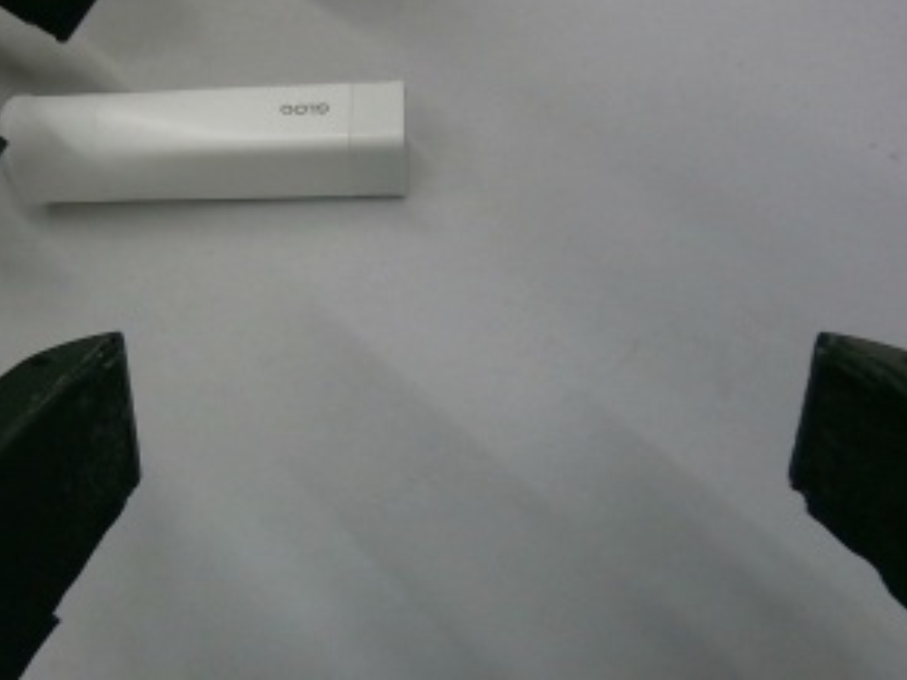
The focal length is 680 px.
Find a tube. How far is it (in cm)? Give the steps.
Pixel: (209, 141)
Edge pixels: (201, 91), (205, 197)
Apparent span = sqrt((205 - 201)^2 + (197 - 91)^2) = 106 px
Actual span ≈ 2.3 cm
Distance = focal length * actual span / apparent span = 680 * 2.3 / 106 = 14.8 cm
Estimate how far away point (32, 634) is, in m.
0.06
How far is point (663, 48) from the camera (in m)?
0.17
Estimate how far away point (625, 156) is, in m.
0.16
